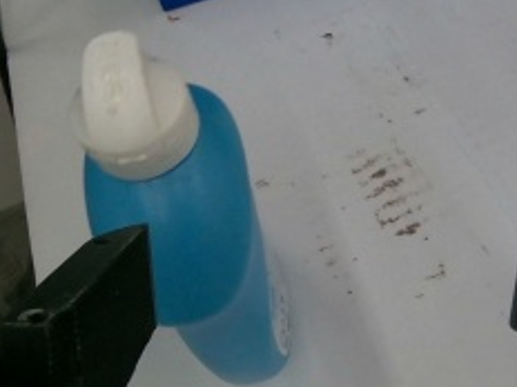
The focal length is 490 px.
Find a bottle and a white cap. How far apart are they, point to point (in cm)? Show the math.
Bottle: pixel (166, 181), depth ≈ 13.2 cm
White cap: pixel (134, 112), depth ≈ 12.0 cm
Offset across the image ≈ 1.7 cm
Depth offset = 13.2 - 12.0 = 1.2 cm
Total distance = sqrt(offset across the image^2 + depth offset^2) = sqrt(1.7^2 + 1.2^2) = 2.1 cm
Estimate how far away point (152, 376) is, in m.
0.283
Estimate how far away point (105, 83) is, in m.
0.121
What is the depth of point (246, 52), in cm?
39.0
